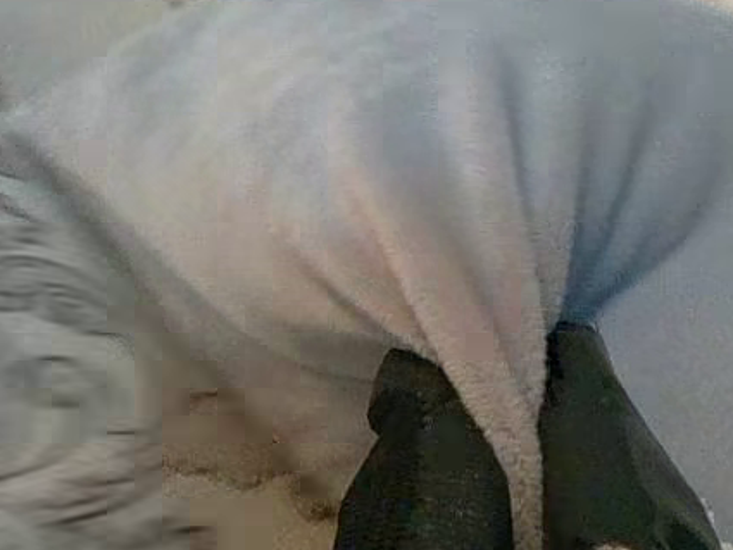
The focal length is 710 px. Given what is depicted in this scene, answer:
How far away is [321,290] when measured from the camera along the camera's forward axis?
9.2 cm

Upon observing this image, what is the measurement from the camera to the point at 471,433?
6.9cm

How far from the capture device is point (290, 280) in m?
0.10

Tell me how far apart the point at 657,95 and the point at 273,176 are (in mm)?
61

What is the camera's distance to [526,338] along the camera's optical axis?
2.91 inches

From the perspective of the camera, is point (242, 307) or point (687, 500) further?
point (242, 307)

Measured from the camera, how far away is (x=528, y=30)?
102 millimetres

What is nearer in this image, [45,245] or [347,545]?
[347,545]

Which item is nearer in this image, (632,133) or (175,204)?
(632,133)

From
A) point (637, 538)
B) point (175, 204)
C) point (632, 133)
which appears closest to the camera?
point (637, 538)

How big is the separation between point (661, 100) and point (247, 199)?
0.07 metres

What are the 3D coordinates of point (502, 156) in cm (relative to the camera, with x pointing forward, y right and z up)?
(8.4, 1.6, 1.4)

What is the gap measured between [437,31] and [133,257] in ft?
0.23

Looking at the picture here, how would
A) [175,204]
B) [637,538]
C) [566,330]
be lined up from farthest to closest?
[175,204], [566,330], [637,538]

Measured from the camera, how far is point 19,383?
0.11 m

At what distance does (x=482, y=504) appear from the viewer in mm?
63

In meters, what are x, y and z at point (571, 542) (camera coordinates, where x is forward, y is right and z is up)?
(0.060, 0.018, -0.024)

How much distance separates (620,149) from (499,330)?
0.134 feet

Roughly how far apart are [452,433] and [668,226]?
2.36 inches

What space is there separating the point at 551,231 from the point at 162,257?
2.96 inches

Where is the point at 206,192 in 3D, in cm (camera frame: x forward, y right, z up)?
(11.9, -2.6, 1.3)

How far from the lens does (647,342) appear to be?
0.344 feet

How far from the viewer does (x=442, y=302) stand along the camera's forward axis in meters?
0.07
